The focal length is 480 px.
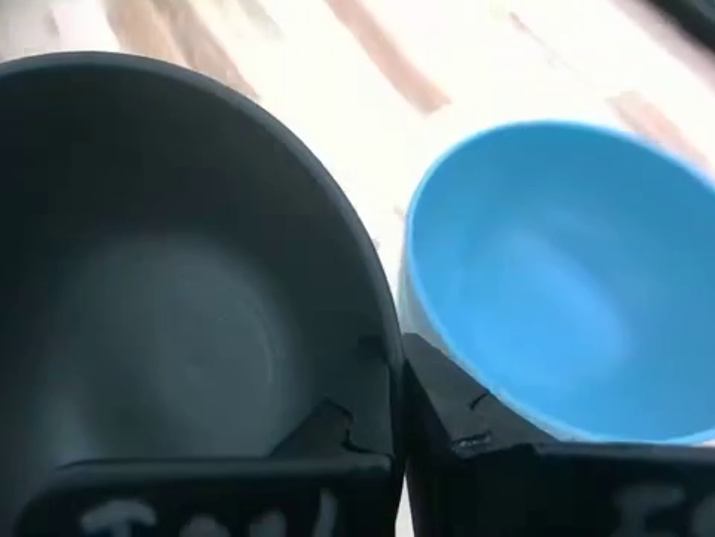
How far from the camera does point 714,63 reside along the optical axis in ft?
1.245

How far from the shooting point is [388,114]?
0.373 metres

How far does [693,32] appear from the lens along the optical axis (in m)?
0.391

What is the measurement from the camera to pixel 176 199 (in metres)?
0.132

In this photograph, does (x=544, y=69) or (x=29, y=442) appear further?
(x=544, y=69)

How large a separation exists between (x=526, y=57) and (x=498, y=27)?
40 millimetres

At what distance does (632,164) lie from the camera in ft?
0.764

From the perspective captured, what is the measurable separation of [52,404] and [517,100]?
358 mm

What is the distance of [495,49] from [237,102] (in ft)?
1.150

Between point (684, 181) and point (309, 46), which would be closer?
point (684, 181)

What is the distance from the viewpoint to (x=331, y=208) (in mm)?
103

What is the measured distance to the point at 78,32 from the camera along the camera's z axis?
427 millimetres

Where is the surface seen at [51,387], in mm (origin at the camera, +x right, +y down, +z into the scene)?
(-91, 35, 138)

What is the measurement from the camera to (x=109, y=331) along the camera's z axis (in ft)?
0.460

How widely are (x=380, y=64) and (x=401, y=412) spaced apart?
36.1 centimetres

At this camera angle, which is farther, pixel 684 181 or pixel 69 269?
pixel 684 181

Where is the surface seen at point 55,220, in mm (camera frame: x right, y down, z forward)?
(-86, -14, 132)
